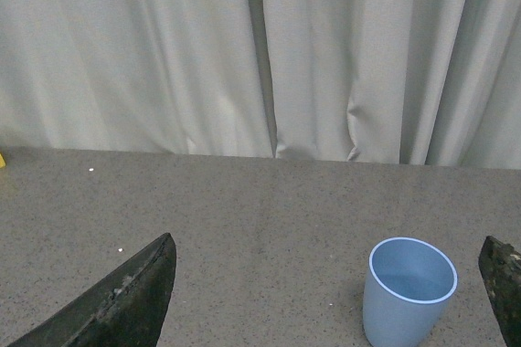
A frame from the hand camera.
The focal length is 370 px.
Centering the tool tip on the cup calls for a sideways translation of 11.4 cm right.
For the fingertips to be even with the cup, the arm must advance 19.7 cm.
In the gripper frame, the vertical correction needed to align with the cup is 21.2 cm down.
